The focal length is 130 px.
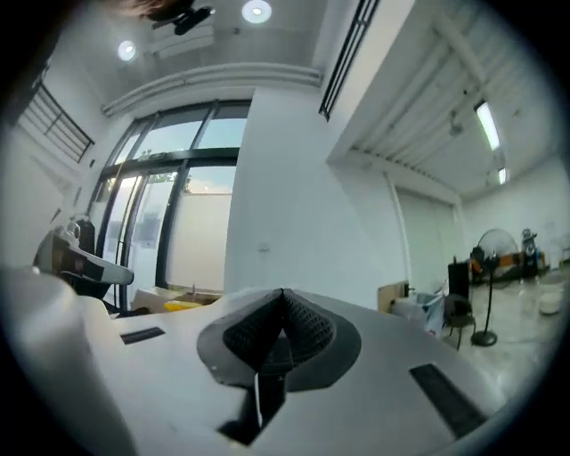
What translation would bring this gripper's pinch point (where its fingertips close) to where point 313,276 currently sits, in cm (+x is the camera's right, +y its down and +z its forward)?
(30.5, 46.0, 118.4)

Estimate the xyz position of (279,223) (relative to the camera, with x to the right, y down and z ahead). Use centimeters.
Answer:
(-5.3, -2.5, 139.2)

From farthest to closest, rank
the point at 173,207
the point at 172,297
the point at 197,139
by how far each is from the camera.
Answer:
the point at 197,139, the point at 173,207, the point at 172,297

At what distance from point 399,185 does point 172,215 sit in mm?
3798

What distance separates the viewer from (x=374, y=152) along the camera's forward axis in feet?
5.785

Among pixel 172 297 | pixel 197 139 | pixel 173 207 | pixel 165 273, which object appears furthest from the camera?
pixel 197 139

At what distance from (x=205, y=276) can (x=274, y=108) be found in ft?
9.331

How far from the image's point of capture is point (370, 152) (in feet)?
5.809

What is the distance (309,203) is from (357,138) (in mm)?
1223

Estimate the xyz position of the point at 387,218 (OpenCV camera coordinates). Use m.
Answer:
(1.467, -0.097, 1.638)

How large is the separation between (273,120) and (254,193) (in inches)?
54.46

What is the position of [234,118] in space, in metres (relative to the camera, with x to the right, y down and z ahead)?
(-0.989, -2.130, 2.192)

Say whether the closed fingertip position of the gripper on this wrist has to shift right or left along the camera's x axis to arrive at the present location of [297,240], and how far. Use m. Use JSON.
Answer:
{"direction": "right", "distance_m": 0.147}

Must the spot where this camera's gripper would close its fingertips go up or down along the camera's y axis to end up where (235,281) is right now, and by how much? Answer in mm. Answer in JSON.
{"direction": "down", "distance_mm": 478}

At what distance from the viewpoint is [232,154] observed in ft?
5.935

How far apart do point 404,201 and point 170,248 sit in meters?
3.880

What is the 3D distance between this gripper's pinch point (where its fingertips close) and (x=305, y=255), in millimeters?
1275

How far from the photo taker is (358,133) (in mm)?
1237

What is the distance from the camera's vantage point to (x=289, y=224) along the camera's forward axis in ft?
4.598

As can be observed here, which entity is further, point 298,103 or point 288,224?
point 298,103

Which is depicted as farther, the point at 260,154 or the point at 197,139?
the point at 197,139

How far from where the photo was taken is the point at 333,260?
1362 millimetres

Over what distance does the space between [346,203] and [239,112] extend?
280.2cm

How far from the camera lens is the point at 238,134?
2.044 metres

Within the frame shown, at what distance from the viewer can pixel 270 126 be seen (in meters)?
1.770

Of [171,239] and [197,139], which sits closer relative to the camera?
[171,239]

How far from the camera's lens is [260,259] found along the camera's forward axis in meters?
1.268
